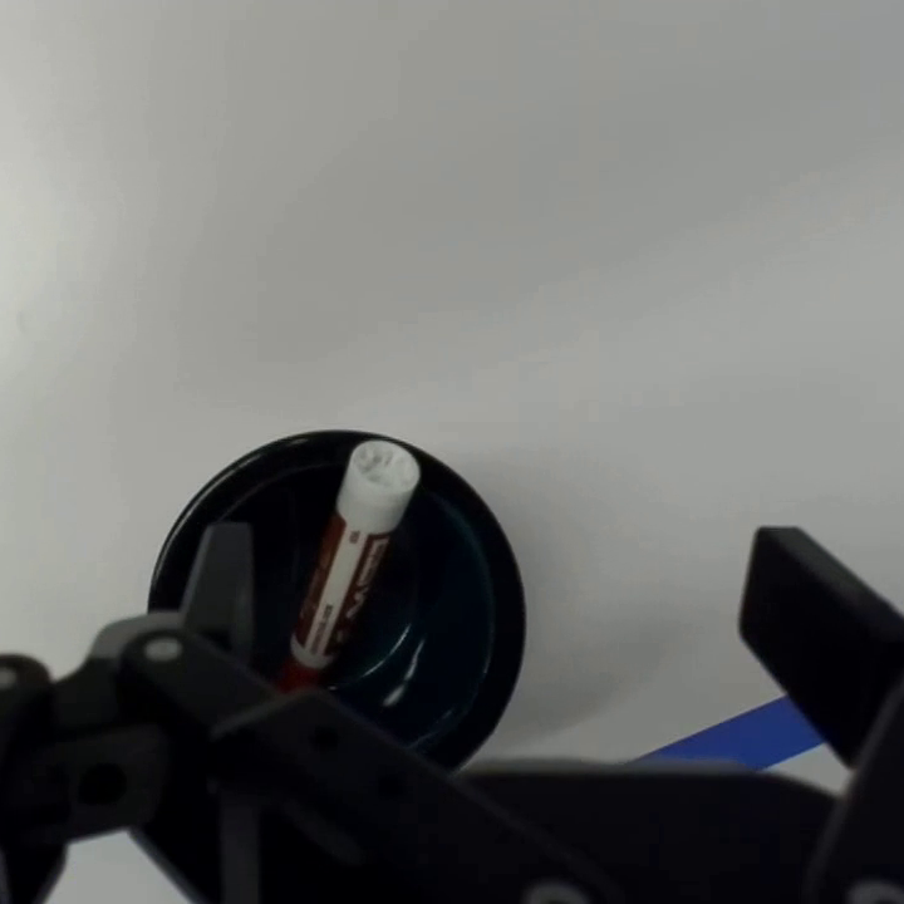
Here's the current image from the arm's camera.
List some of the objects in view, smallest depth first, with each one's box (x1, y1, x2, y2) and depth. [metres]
red and white marker: [279, 439, 421, 691]; 0.237 m
black bowl: [149, 431, 525, 768]; 0.296 m

